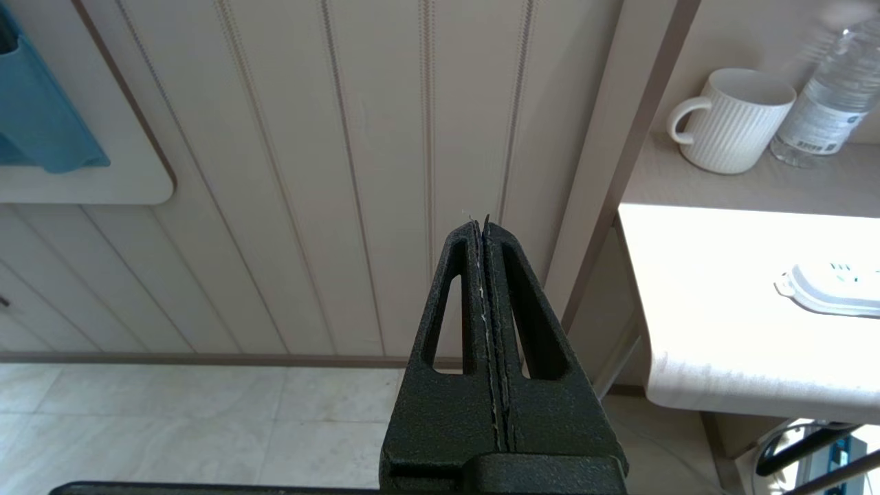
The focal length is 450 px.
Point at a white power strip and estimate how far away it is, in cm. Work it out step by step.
Pixel: (832, 287)
Opposite edges: (826, 313), (828, 261)
Size in the image = √((828 − 826)² + (313 − 261)²) = 52 px
True size ≈ 4.8 cm
Depth = focal length × true size ÷ size in the image = 450 × 4.8 ÷ 52 = 41.5 cm
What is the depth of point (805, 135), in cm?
52.8
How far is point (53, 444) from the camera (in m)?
1.051
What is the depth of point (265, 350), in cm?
111.2
